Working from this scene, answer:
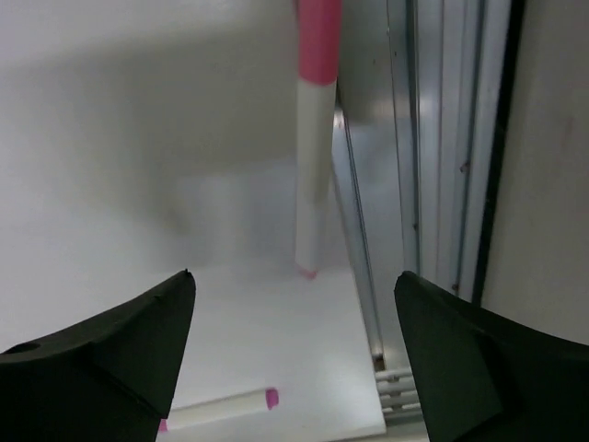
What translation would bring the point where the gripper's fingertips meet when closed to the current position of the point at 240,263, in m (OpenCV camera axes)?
(-0.028, -0.002, 0.033)

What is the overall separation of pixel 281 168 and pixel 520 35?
11.7cm

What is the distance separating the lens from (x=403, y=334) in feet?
0.456

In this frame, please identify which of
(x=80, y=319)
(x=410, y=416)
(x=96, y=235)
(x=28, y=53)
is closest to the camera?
(x=28, y=53)

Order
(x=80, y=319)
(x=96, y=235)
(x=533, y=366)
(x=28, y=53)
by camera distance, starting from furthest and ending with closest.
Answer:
(x=80, y=319) > (x=96, y=235) > (x=28, y=53) > (x=533, y=366)

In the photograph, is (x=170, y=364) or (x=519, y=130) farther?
(x=519, y=130)

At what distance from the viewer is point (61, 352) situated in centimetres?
7.0

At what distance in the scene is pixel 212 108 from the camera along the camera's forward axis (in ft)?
0.422

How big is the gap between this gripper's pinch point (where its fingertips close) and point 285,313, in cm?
6.9

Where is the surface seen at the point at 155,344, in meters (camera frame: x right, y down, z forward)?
(-0.043, 0.036, 0.108)

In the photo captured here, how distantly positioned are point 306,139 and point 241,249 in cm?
6.8

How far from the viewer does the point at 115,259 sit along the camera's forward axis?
0.568 ft

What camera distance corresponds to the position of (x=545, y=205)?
0.571 ft

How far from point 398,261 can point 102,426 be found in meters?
0.161

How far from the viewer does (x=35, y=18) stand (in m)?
0.107

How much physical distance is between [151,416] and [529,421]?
96 millimetres

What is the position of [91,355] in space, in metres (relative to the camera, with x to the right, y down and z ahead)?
(-0.044, 0.027, 0.074)

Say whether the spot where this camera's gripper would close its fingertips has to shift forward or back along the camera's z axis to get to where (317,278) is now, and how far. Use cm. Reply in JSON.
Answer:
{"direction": "forward", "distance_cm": 4.4}

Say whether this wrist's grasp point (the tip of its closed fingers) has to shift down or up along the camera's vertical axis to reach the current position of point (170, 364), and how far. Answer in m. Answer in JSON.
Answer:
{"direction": "down", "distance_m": 0.025}

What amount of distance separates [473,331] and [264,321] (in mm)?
148

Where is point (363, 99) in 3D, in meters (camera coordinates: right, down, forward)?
(0.024, -0.048, 0.138)

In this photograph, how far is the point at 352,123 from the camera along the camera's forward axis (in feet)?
0.470

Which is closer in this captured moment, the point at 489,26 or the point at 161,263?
the point at 489,26

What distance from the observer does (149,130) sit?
0.433 feet

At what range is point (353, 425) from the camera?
0.331m

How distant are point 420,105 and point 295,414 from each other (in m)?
0.269
